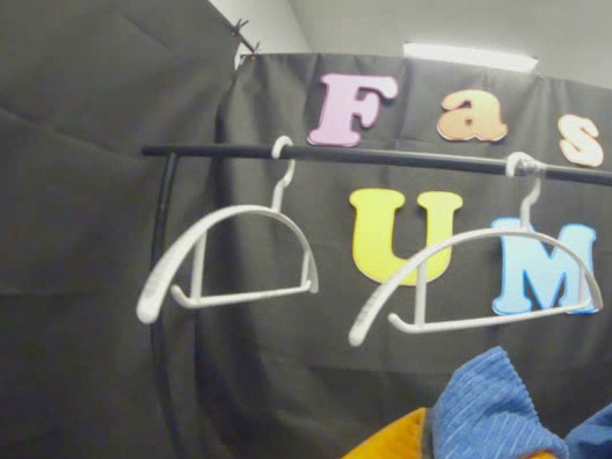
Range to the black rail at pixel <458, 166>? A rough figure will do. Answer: From the viewpoint of this photo, the black rail at pixel <458, 166> is 38 cm away.
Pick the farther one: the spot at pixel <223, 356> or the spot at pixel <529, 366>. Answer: Of the spot at pixel <223, 356> and the spot at pixel <529, 366>, the one sitting further away is the spot at pixel <223, 356>.
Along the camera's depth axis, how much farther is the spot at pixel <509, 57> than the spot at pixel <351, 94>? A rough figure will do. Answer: The difference in camera distance, the spot at pixel <509, 57> minus the spot at pixel <351, 94>, is 111 cm.
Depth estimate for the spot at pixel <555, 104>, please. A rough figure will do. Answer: Relative to the camera, the spot at pixel <555, 104> sits at a depth of 98 cm.
